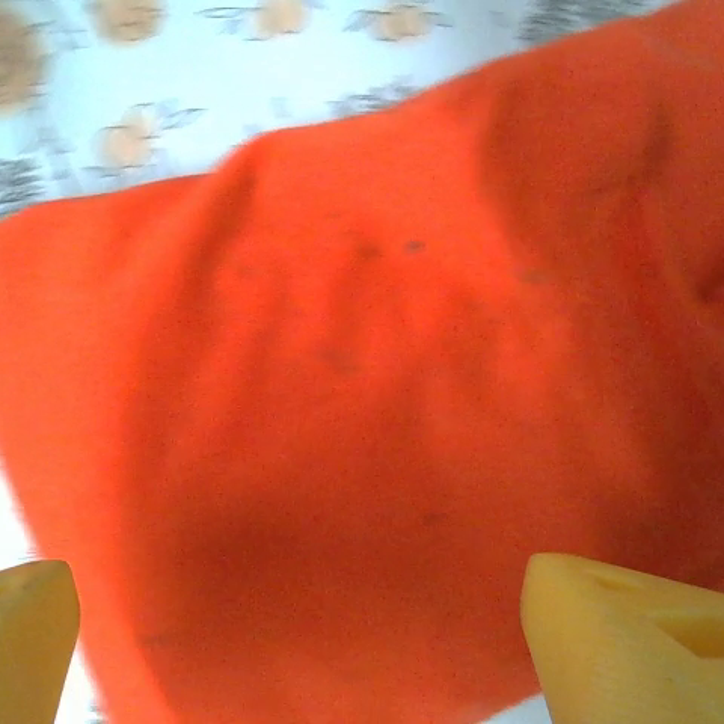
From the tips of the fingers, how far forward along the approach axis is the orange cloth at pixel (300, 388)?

~5.5 centimetres

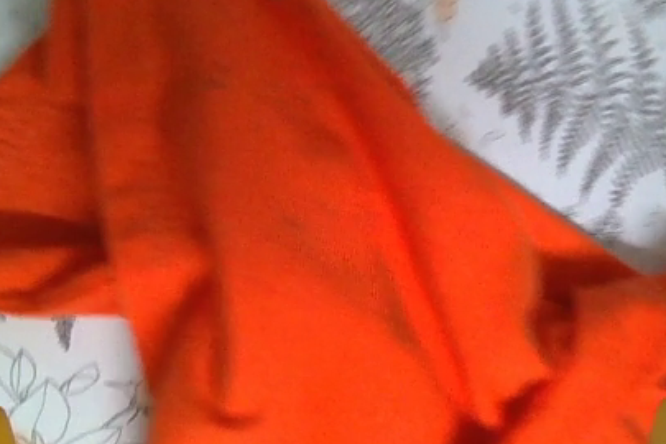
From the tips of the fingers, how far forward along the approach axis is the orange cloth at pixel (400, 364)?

~8.4 centimetres

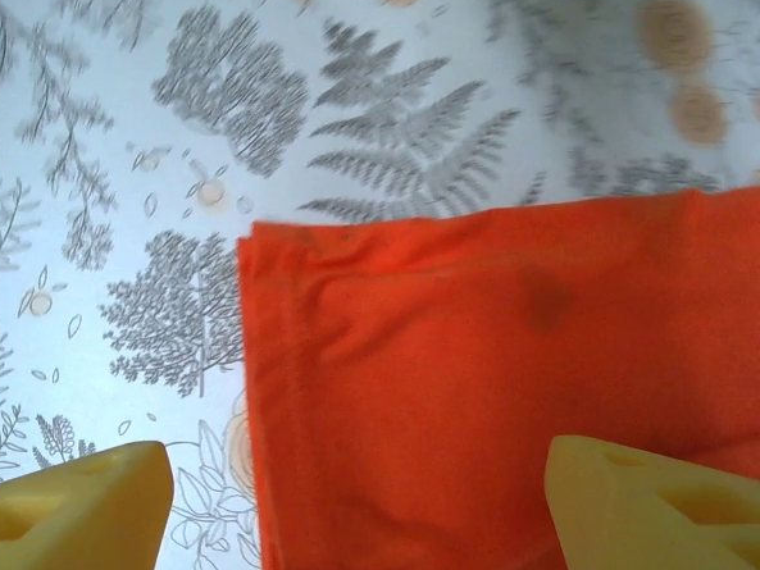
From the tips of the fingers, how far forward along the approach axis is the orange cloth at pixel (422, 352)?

~8.2 centimetres

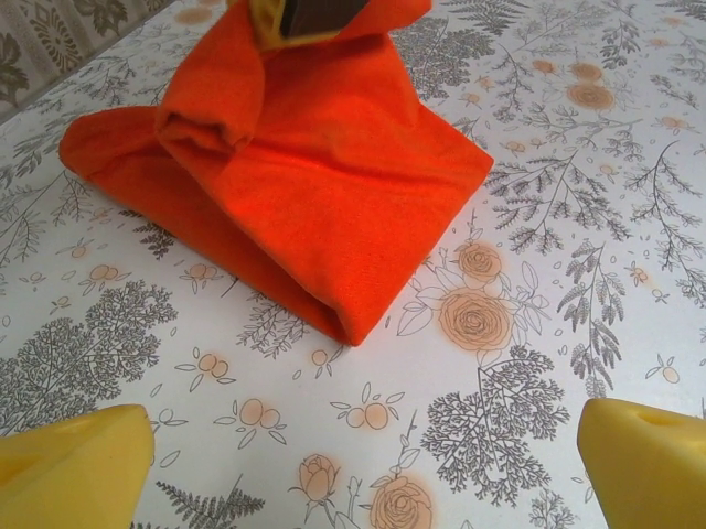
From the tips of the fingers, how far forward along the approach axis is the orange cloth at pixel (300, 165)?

~16.0 centimetres

